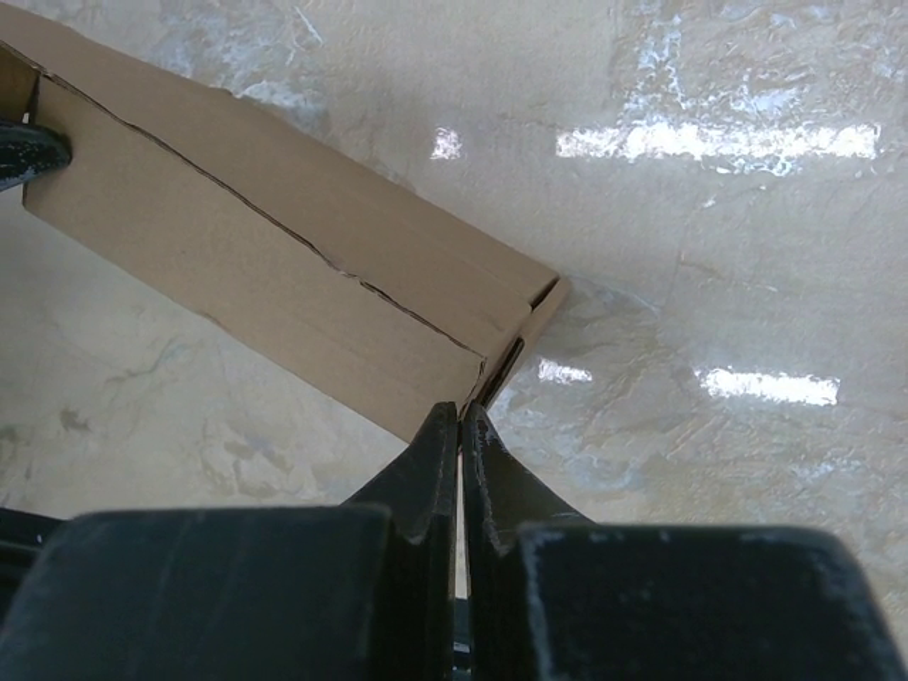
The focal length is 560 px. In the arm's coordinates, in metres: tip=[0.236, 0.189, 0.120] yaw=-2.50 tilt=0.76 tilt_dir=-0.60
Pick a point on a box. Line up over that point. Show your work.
Box: at (358, 284)
Spot straight below the gripper: (483, 395)
Offset right in the picture ≈ -0.036 m
Offset up in the picture ≈ 0.033 m
Picture right, in the arm's axes = (cos(yaw), sin(yaw)) = (cos(-2.50), sin(-2.50)) = (-0.801, -0.598)
Picture up, in the arm's axes = (-sin(yaw), cos(yaw)) = (0.598, -0.801)
Move = offset right * picture right + offset up * picture up = -0.036 * (-0.801, -0.598) + 0.033 * (0.598, -0.801) = (0.049, -0.005) m
New position = tip + move = (0.236, 0.189) + (0.049, -0.005) = (0.285, 0.184) m
Length of the move = sqrt(0.049^2 + (-0.005)^2) = 0.049 m
Lined up before moving (within 0.02 m)? 0.049 >= 0.02, so no
